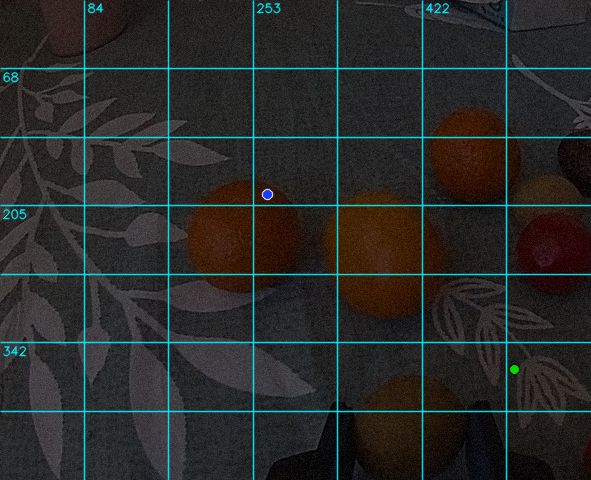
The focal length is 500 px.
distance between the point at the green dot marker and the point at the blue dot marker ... 10 centimetres.
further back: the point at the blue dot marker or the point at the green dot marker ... The point at the blue dot marker.
